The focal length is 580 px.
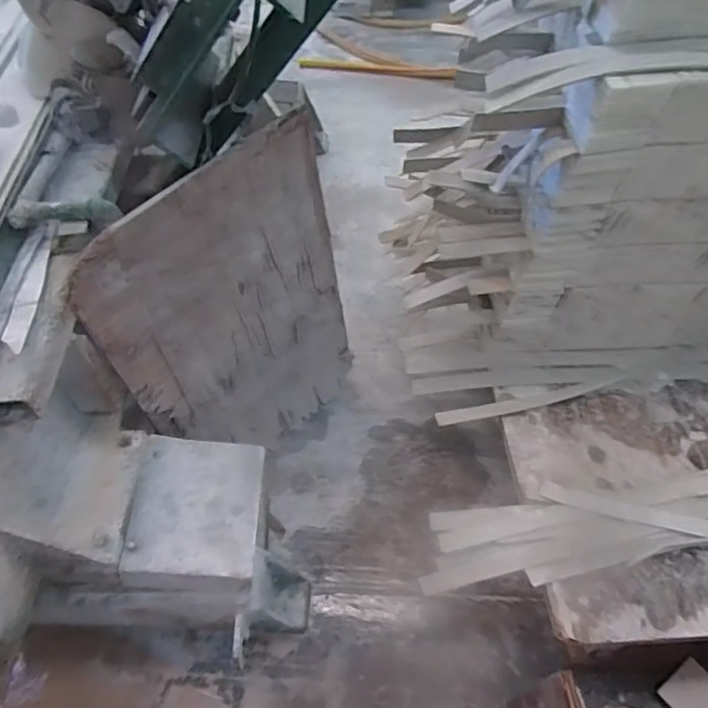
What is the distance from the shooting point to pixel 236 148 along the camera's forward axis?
102.8cm

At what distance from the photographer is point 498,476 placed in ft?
4.729

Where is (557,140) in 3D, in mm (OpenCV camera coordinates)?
(339, -353, 1021)

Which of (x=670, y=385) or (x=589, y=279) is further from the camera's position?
(x=670, y=385)

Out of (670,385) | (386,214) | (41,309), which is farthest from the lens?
(386,214)

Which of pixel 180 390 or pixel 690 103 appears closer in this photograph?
pixel 690 103

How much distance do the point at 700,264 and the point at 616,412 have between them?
0.336m

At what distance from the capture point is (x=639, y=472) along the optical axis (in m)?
1.176

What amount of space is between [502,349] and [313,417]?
51.6 cm

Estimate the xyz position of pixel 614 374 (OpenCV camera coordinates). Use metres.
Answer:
(0.600, 0.052, 1.360)

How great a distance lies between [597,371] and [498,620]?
0.609 meters

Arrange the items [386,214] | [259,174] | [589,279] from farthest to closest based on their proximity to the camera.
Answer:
[386,214], [589,279], [259,174]

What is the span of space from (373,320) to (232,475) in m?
0.944

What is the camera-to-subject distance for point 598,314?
50.59 inches

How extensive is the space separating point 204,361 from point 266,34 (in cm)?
58.4

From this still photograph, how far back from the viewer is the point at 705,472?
1.176 m

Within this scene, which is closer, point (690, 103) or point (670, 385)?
point (690, 103)

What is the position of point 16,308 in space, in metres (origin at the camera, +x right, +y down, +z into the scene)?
(-0.508, -0.066, 0.864)

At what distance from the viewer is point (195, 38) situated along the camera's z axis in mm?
843

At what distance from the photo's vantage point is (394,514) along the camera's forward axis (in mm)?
1383

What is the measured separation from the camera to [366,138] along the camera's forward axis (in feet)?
7.690

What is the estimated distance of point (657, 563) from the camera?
3.469 feet

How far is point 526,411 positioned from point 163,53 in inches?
37.61
